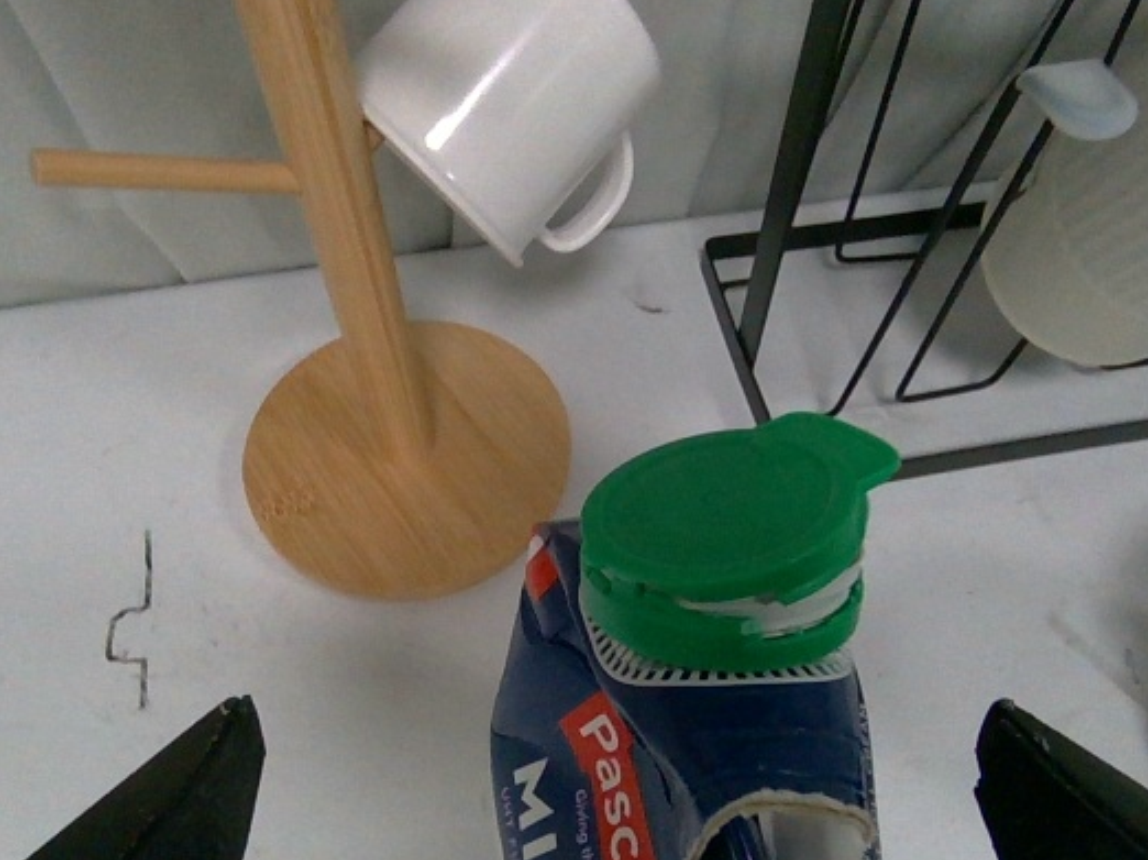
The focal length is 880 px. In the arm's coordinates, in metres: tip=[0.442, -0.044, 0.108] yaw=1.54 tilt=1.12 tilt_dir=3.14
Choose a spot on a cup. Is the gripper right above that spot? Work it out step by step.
Cup: pixel (506, 89)
Where the gripper would land: (600, 707)
Gap right in the picture ≈ -0.016 m
Gap up in the picture ≈ 0.175 m
Picture right, in the arm's axes = (cos(yaw), sin(yaw)) = (cos(1.54), sin(1.54)) = (0.031, 1.000)
Picture up, in the arm's axes = (-sin(yaw), cos(yaw)) = (-1.000, 0.031)
Move = gap right × picture right + gap up × picture up = -0.016 × (0.031, 1.000) + 0.175 × (-1.000, 0.031) = (-0.175, -0.011) m
Goal = tip + move = (0.442, -0.044) + (-0.175, -0.011) = (0.267, -0.055) m
Length of the move = √((-0.175)² + (-0.011)²) = 0.175 m
Lined up (within 0.02 m)? 0.175 ≥ 0.02, so no
